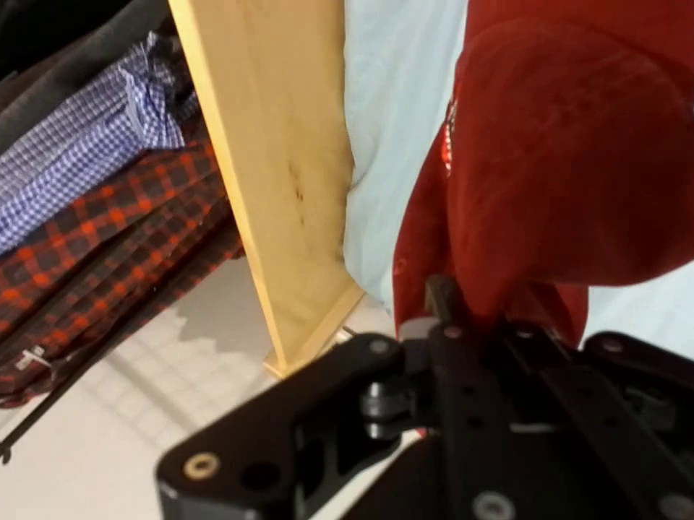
From the camera's viewpoint, the closer of the spot at [444, 468] and the spot at [110, 344] is the spot at [444, 468].
In this image, the depth of the spot at [87, 432] is roughly 126.9 centimetres.
The direct distance between the spot at [597, 167] and the spot at [87, 432] works out to 138.7 centimetres.
Between the spot at [110, 344] and the spot at [390, 411], the distance is 102.9 centimetres.
From the lens, the spot at [110, 399] is about 130.3 centimetres away.
The distance from the camera to the spot at [390, 411] comes out to 12.1 centimetres.
